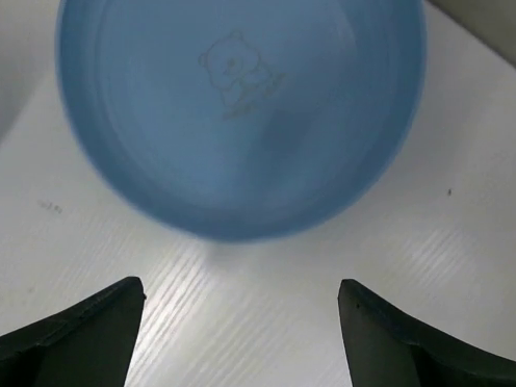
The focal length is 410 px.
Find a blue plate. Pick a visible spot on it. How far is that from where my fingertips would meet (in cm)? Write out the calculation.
Where the fingertips would meet: at (238, 288), depth ≈ 14.9 cm
Blue plate: at (241, 113), depth ≈ 24.3 cm
Ahead = object depth − fingertip depth = 24.3 − 14.9 = 9.4 cm
Right of the fingertips ≈ -0.2 cm
Down from the fingertips ≈ -9.2 cm
Distance = √(ahead² + right² + down²) = √(9.4² + (-0.2)² + (-9.2)²) = 13.2 cm
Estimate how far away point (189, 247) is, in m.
0.258
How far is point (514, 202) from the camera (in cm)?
24.9
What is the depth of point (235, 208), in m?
0.248
